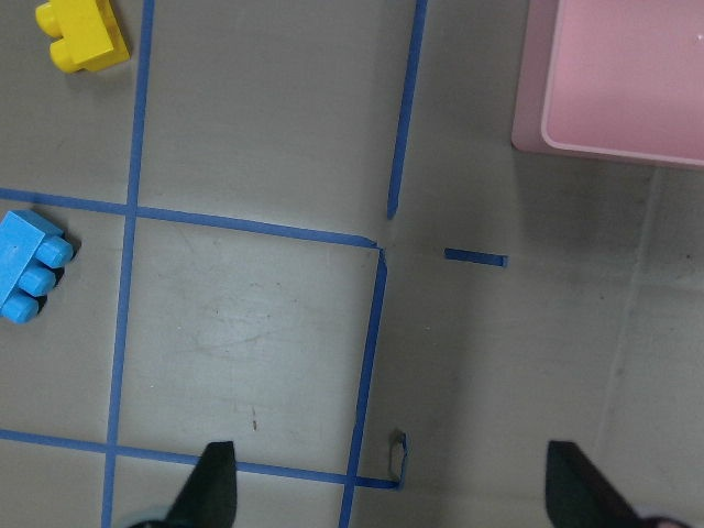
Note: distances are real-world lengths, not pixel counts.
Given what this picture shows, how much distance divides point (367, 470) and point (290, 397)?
0.352ft

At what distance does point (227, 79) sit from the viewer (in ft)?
1.52

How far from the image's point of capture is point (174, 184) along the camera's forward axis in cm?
47.6

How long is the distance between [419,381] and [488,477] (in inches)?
4.86

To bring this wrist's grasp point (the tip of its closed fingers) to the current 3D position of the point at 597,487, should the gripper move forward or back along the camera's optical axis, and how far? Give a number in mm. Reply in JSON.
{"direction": "back", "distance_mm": 42}

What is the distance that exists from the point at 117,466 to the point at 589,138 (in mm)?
556

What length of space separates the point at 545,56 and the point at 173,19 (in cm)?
32.2

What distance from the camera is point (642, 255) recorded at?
48.4 cm

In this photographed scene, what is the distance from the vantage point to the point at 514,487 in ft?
1.69

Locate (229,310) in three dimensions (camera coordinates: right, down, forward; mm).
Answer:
(-121, 43, 491)

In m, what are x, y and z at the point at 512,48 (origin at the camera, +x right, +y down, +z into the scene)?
(0.142, -0.196, 0.460)

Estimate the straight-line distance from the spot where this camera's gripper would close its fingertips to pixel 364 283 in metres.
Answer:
0.33

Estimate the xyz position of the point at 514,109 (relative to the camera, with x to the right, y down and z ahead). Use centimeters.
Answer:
(14.6, -14.3, 46.7)

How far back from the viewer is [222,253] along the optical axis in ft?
1.59

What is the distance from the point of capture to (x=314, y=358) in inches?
19.55

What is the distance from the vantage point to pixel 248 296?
1.603ft

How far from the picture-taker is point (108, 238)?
48.2cm

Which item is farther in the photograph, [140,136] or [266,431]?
[266,431]

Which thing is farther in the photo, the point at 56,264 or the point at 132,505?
the point at 132,505

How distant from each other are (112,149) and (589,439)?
0.54 metres

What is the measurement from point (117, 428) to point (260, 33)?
402 millimetres

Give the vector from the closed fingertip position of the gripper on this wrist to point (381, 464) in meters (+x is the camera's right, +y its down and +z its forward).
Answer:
(0.014, 0.141, 0.350)

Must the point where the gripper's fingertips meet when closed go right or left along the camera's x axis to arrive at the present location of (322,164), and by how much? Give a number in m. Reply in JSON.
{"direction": "left", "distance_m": 0.042}

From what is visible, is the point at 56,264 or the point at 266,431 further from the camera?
the point at 266,431

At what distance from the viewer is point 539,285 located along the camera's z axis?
0.49 metres
